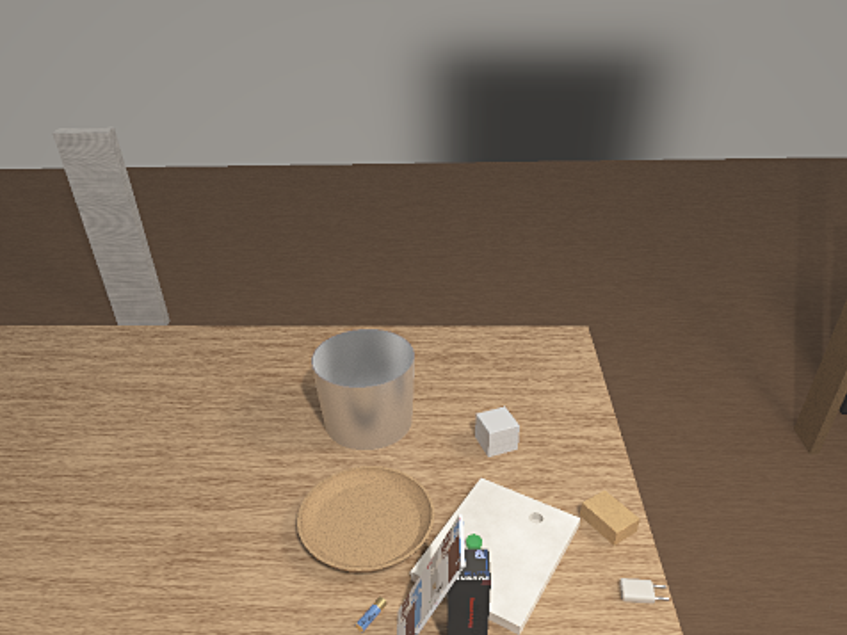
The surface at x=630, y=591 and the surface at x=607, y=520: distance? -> 0.111 m.
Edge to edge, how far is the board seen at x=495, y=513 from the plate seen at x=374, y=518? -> 0.008 m.
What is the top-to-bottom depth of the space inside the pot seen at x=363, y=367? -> 0.138 m.
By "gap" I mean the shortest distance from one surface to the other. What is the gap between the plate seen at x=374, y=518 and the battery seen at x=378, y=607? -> 0.037 m.
